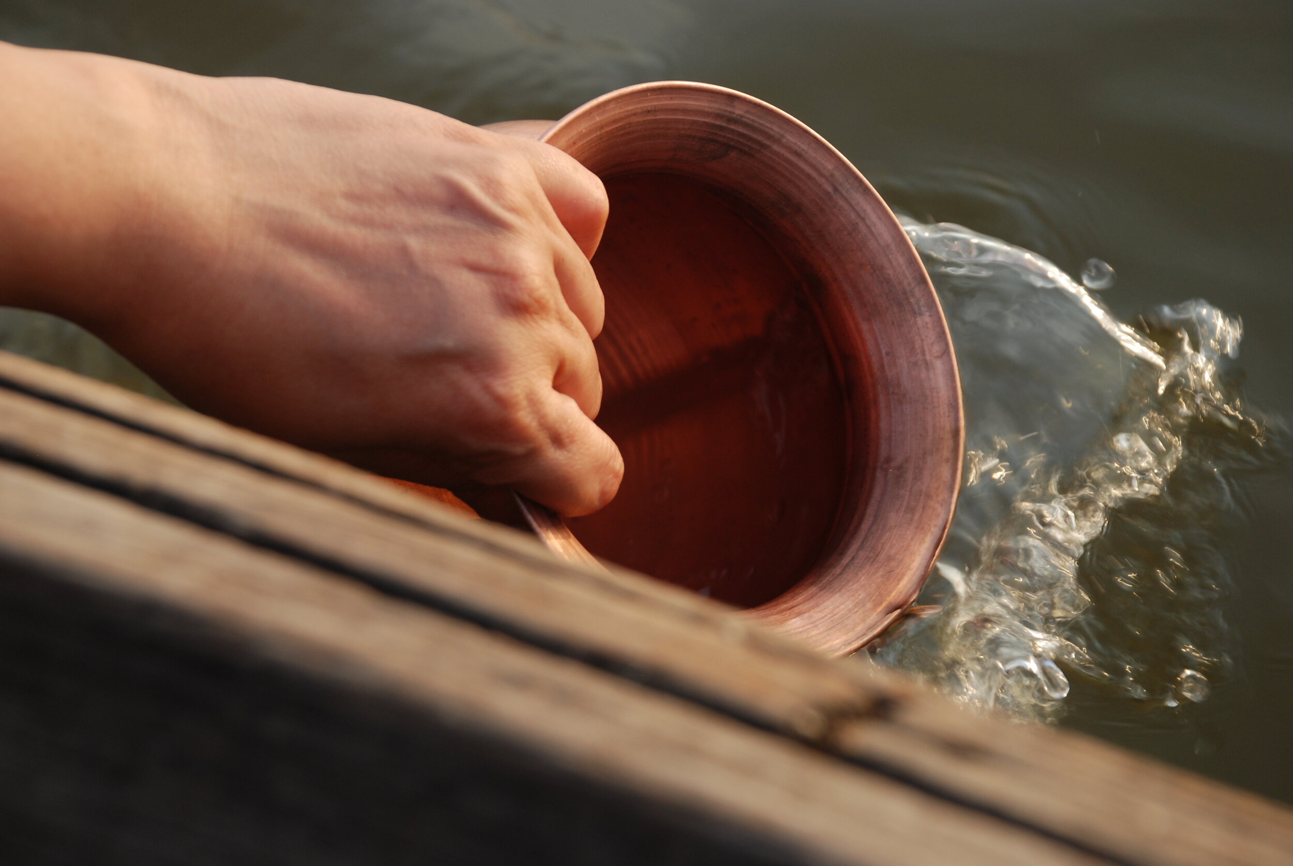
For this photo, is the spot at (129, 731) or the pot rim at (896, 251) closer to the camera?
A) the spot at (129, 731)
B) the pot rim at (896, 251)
A
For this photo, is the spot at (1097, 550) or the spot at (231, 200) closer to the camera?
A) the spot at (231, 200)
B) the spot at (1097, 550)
A
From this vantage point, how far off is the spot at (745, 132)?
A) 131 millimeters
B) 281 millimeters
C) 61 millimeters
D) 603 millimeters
B
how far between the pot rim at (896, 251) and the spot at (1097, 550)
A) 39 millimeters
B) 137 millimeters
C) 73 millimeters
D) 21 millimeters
B
